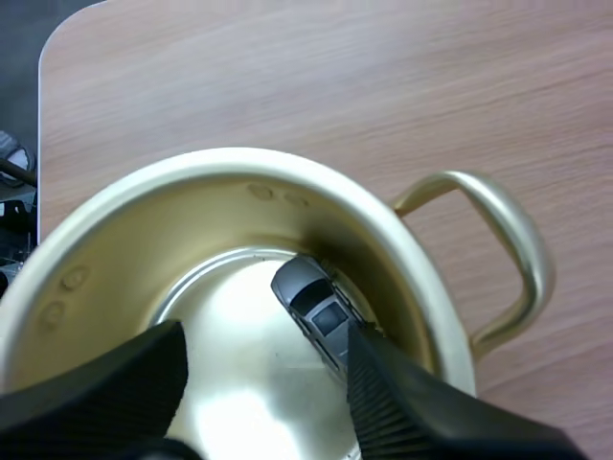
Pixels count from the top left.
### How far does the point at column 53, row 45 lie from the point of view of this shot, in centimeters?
Somewhere near 26.6 cm.

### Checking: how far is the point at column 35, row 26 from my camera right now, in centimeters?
136.1 cm from the camera.

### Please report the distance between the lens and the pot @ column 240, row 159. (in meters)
Depth: 0.136 m.

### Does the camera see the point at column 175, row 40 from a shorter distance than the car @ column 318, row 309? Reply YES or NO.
NO.

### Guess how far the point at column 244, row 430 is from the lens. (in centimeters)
17.1 cm or so.

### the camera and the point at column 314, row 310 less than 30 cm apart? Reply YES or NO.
YES.

